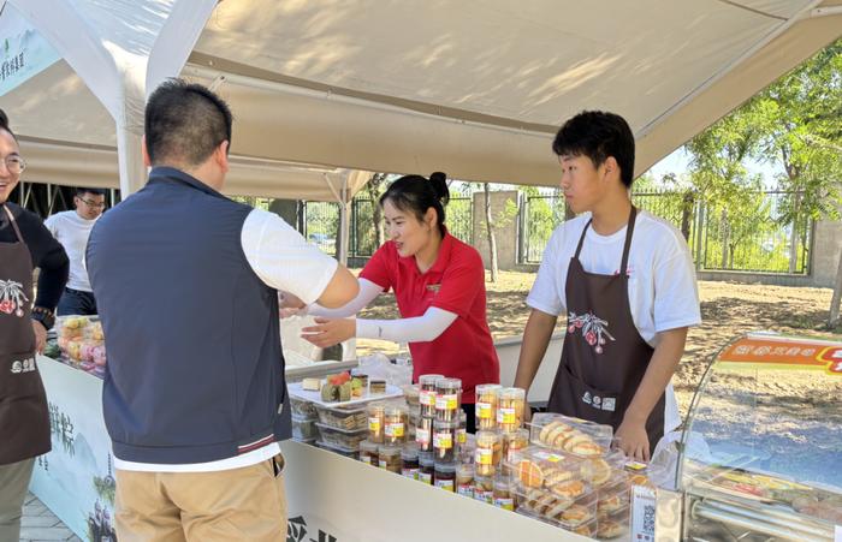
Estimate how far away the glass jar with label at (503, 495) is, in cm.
148.2
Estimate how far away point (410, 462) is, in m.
1.73
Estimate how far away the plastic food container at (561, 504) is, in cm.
137.1
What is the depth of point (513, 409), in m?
1.63
